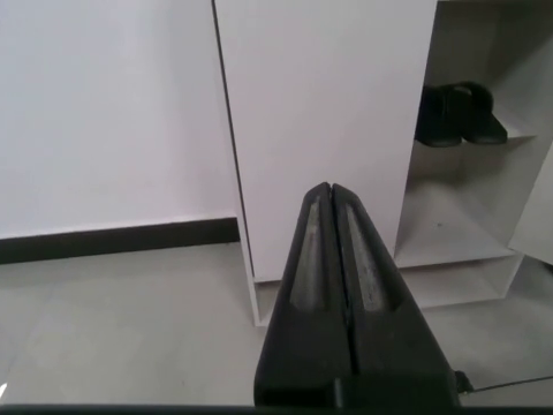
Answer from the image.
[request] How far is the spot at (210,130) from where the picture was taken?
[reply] Maybe 0.59 meters.
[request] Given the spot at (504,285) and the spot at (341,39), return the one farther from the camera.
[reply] The spot at (504,285) is further.
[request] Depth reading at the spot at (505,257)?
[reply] About 0.55 meters from the camera.
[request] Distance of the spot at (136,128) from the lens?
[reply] Depth: 0.58 meters.
